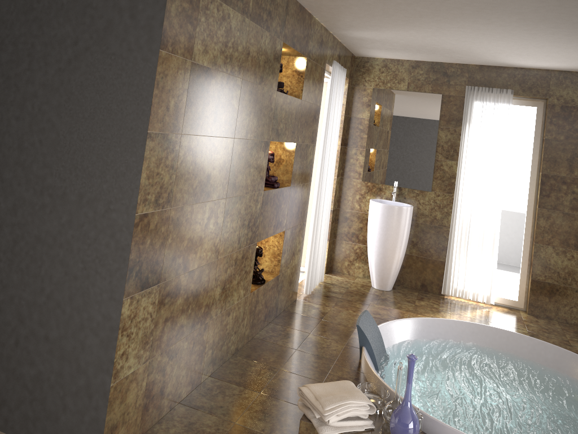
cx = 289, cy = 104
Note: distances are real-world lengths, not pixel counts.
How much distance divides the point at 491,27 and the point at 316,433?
9.68 feet

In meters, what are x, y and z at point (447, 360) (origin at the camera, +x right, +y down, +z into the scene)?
(1.09, 1.76, 3.36)

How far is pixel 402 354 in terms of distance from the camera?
3.36 metres

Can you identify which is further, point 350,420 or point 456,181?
point 456,181

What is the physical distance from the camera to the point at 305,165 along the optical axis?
14.2 ft

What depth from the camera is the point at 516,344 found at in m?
3.68

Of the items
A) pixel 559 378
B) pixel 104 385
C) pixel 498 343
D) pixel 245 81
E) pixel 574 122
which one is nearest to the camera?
pixel 104 385

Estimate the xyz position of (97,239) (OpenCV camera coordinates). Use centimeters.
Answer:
(-84, 59, 213)

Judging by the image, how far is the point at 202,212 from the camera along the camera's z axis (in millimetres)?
2636

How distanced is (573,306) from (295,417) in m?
3.53

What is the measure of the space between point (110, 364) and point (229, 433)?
78 centimetres

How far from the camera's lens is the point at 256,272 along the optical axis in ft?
12.0

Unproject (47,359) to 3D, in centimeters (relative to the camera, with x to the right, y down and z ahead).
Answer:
(-107, 113, 216)

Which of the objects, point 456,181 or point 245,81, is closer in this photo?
point 245,81

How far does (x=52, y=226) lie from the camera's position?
7.28 feet

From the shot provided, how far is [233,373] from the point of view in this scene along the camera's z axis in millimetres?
2983

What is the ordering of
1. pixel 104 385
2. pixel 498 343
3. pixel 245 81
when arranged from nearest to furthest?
1. pixel 104 385
2. pixel 245 81
3. pixel 498 343

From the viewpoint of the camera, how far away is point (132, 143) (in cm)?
212

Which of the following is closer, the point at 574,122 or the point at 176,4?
the point at 176,4

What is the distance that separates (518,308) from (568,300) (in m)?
0.48

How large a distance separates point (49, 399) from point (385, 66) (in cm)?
446

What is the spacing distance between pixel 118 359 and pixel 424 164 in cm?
400

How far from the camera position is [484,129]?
5208 millimetres
